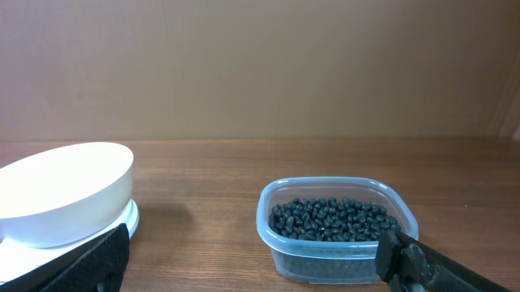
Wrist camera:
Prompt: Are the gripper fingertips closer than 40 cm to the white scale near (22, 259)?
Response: yes

